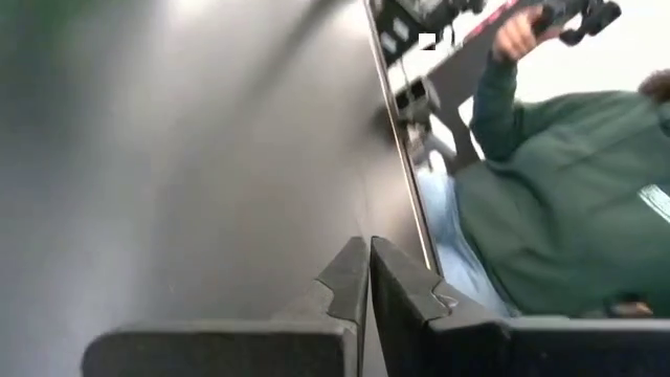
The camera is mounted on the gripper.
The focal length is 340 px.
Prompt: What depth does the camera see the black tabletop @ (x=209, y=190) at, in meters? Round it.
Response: 0.19 meters

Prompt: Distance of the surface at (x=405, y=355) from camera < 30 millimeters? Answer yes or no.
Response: no

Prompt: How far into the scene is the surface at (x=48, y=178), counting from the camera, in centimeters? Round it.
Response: 14 centimeters

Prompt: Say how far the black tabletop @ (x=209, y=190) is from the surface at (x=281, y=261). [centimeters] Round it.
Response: 6 centimeters

